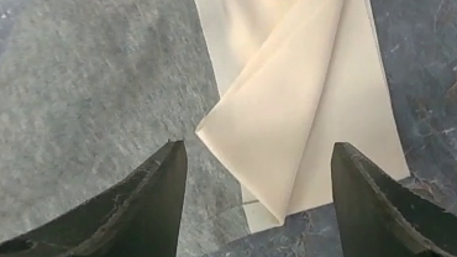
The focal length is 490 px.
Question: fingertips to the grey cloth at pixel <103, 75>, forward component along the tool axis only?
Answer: Looks like 5.7 centimetres.

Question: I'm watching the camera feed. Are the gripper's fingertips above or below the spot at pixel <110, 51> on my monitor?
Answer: The gripper's fingertips appear below the spot at pixel <110, 51> in the camera image.

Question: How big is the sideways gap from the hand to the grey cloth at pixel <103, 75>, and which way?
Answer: Roughly 6.7 centimetres to the left for the grey cloth at pixel <103, 75>.

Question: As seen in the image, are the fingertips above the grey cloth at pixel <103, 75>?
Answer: No.

